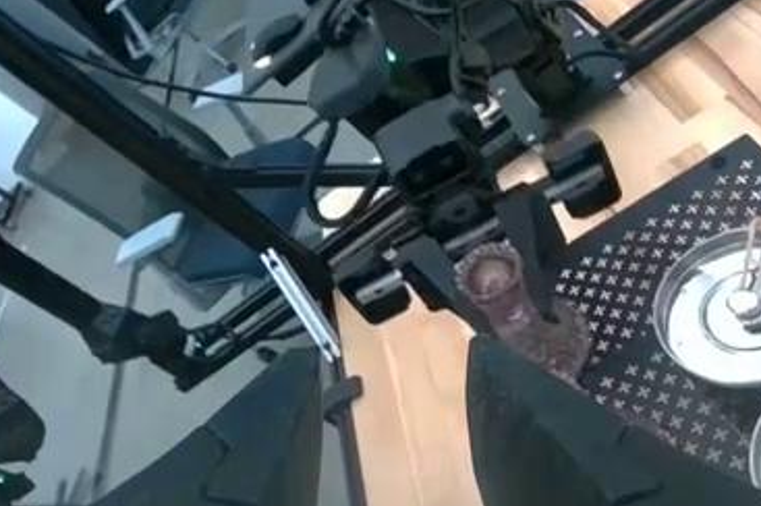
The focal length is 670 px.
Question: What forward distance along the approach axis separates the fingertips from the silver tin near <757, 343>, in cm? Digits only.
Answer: 15.0

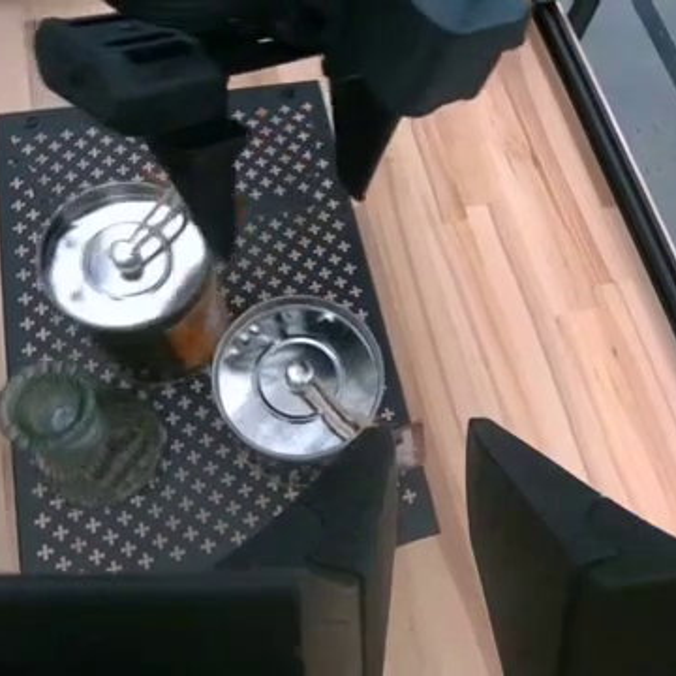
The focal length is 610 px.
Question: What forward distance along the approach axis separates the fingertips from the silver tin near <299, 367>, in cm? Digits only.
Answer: 15.6

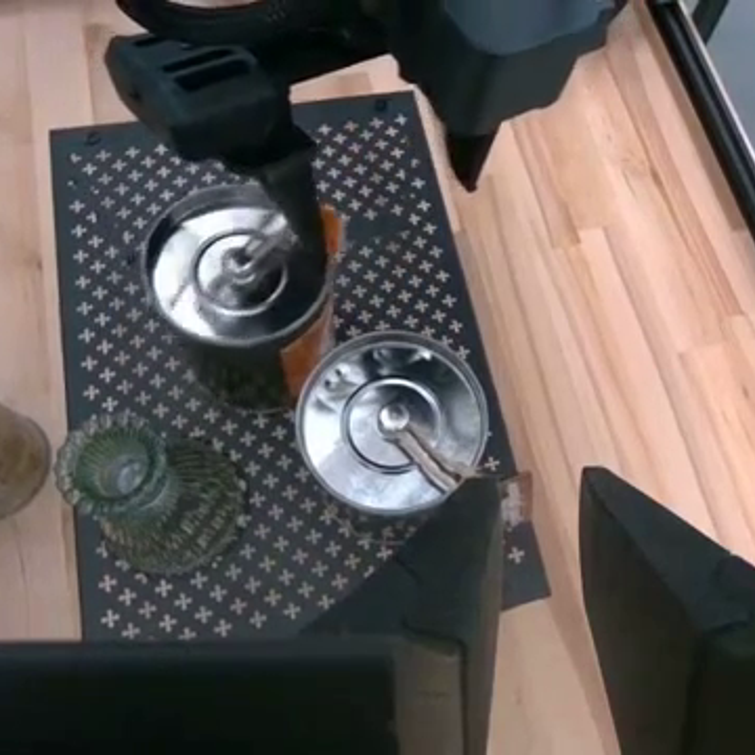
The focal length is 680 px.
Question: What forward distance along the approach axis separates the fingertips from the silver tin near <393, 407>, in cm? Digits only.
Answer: 15.5

